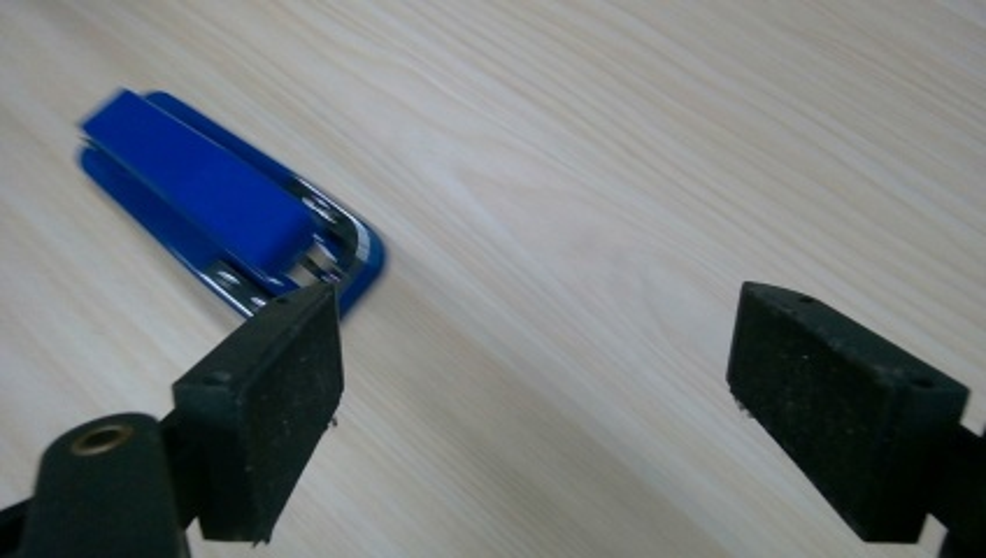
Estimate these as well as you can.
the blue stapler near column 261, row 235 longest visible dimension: 12.5 cm.
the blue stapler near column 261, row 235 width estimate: 5.5 cm.
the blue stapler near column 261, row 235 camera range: 18.0 cm.
